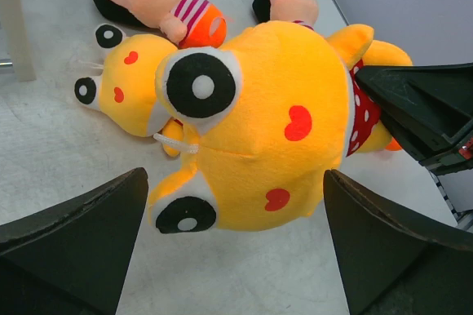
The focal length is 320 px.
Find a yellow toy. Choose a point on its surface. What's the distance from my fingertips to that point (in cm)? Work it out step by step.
Where the fingertips would meet: at (236, 175), depth ≈ 14.9 cm
Yellow toy: at (121, 93), depth ≈ 32.6 cm
Ahead = object depth − fingertip depth = 32.6 − 14.9 = 17.7 cm
Right of the fingertips ≈ -12.3 cm
Down from the fingertips ≈ -6.3 cm
Distance = √(ahead² + right² + down²) = √(17.7² + (-12.3)² + (-6.3)²) = 22.5 cm
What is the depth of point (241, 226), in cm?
17.0
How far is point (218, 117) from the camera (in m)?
0.146
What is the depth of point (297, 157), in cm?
14.9
